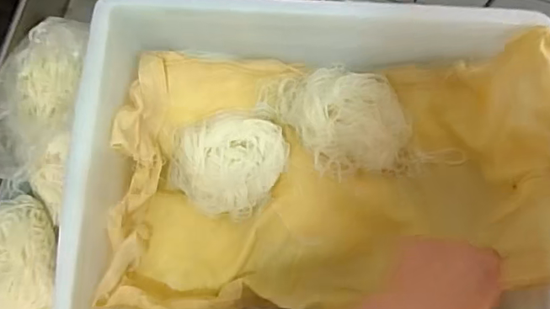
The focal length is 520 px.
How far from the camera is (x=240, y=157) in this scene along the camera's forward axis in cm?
50.9

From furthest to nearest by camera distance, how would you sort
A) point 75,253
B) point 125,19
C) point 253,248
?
point 253,248, point 125,19, point 75,253

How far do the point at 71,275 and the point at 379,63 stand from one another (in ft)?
1.164

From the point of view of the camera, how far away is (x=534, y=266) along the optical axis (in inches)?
16.19

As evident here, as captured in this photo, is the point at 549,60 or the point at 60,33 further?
the point at 60,33

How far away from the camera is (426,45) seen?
49.7 cm

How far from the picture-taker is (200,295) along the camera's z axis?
1.631 feet

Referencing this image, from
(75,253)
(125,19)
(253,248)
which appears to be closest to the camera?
(75,253)

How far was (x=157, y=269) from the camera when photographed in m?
0.496

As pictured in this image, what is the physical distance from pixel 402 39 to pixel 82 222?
34.0cm

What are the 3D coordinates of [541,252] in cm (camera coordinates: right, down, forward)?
(21.2, 7.8, 41.2)

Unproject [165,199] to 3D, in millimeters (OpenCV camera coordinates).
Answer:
(-113, 46, 533)

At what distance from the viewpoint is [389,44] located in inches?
20.20

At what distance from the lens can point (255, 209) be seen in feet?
1.756

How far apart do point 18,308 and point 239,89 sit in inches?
12.32

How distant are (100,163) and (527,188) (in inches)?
14.60

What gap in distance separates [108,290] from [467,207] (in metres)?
0.347

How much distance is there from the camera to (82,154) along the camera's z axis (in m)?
0.439

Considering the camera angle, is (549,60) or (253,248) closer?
(549,60)

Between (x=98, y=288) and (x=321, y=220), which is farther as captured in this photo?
(x=321, y=220)

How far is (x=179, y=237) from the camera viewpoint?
51.4cm

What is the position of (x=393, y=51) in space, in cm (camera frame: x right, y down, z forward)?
(11.9, -10.3, 51.8)

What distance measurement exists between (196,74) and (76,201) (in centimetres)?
18.0
